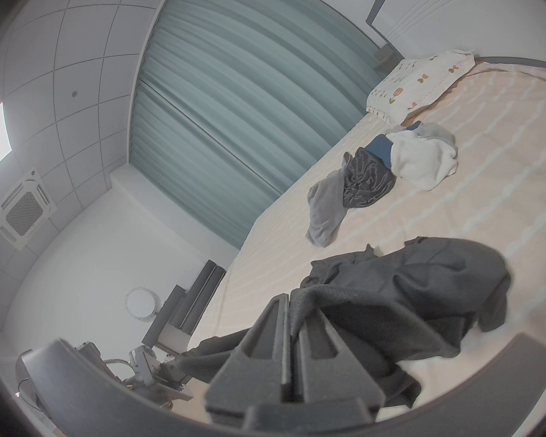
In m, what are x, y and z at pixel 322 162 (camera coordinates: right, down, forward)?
(0.350, -0.398, 1.120)

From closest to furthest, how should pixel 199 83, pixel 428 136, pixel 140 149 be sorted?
1. pixel 428 136
2. pixel 199 83
3. pixel 140 149

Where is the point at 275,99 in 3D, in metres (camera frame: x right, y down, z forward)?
(0.006, -1.063, 1.287)

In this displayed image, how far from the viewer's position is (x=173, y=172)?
2307 mm

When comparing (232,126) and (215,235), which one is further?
(215,235)

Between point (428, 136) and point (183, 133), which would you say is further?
point (183, 133)

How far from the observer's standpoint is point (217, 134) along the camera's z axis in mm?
1688

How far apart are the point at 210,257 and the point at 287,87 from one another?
2.651 metres

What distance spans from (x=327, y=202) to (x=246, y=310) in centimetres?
53.5

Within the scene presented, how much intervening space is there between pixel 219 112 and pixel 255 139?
1.620 ft

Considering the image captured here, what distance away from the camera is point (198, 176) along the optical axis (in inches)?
86.10

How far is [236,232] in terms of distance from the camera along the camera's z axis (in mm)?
2746

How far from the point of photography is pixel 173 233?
2555 millimetres

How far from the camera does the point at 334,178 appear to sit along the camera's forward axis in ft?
1.560

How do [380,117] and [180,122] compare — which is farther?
[180,122]

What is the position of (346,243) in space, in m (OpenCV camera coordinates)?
(0.189, 0.066, 0.408)

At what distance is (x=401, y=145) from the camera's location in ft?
0.884

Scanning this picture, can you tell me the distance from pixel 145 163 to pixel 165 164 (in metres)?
0.598

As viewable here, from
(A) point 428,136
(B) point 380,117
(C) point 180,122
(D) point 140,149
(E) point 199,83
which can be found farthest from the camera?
(D) point 140,149

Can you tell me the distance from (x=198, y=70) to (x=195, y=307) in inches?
118.96

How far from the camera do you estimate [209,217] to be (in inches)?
107.62

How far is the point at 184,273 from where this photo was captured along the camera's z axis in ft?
8.804

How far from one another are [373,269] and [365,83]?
152.0cm
